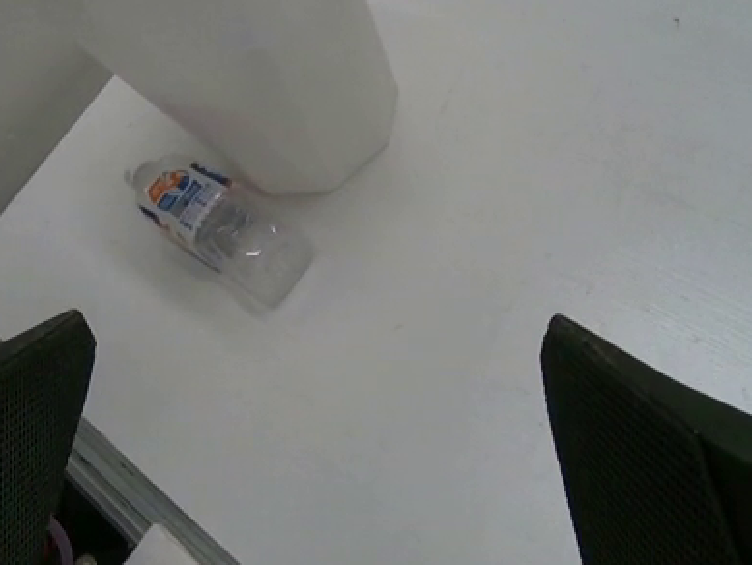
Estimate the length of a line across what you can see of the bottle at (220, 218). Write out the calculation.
Actual size ≈ 6.6 cm
Edges: (194, 256), (241, 190)
Size in the image = √((241 − 194)² + (256 − 190)²) = 81 px
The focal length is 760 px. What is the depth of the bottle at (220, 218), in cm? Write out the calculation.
Distance = focal length × actual size ÷ size in the image = 760 × 6.6 ÷ 81 = 61.9 cm
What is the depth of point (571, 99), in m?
0.60
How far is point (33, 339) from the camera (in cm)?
12.7
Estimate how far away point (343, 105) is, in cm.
57.3
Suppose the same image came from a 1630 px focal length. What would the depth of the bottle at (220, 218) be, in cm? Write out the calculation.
Distance = focal length × actual size ÷ size in the image = 1630 × 6.6 ÷ 81 = 132.8 cm
